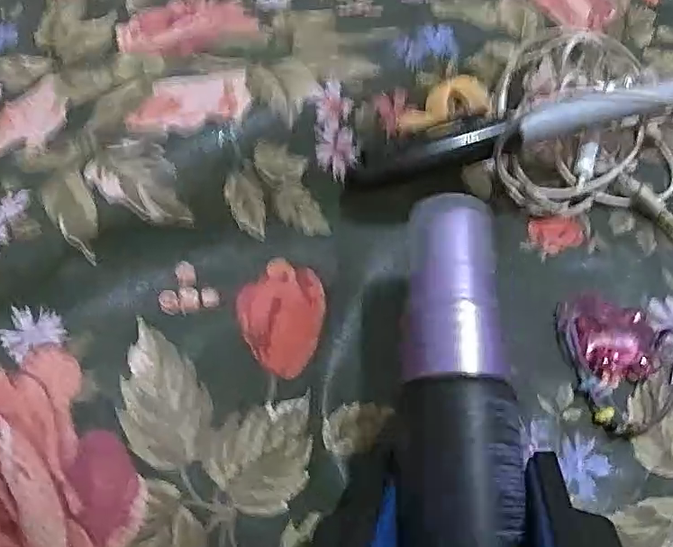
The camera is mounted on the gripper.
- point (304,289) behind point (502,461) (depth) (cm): 3.9
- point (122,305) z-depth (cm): 11.7
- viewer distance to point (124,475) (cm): 10.2
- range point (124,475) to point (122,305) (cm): 3.6
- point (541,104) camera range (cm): 15.2
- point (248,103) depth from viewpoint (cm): 13.9
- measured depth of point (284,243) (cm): 14.2
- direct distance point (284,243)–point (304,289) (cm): 1.3
